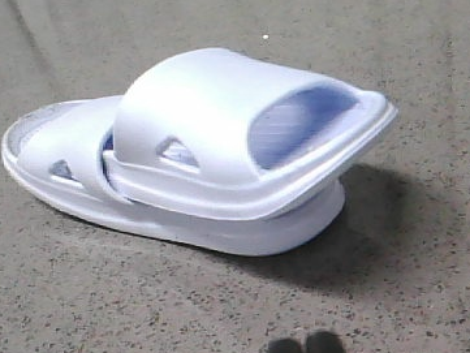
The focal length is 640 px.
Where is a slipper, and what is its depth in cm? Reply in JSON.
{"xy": [220, 153], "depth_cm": 27.2}
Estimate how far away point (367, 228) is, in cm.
33.8
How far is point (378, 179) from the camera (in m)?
0.372
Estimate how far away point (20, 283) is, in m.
0.363
